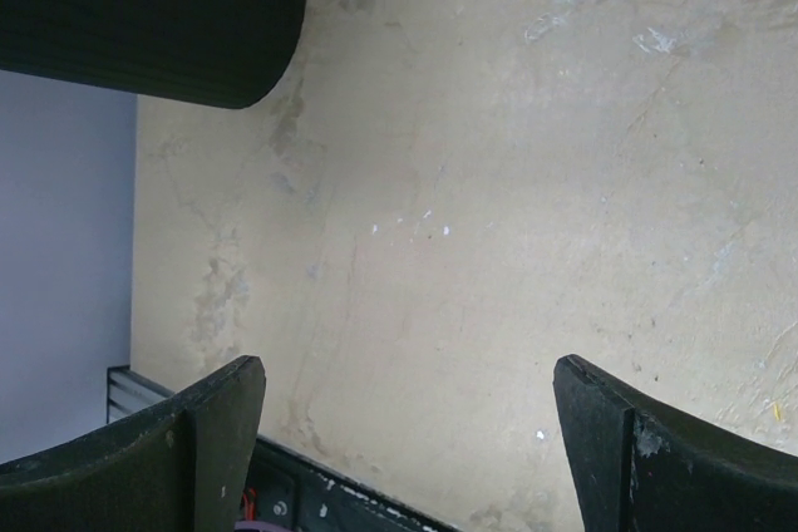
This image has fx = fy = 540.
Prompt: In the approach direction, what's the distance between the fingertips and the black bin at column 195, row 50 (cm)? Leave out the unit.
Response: 35.5

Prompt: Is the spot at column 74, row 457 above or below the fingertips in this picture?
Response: below

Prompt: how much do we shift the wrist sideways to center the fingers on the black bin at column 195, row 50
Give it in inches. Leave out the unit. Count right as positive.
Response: -6.9

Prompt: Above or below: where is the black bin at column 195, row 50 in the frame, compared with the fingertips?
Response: above

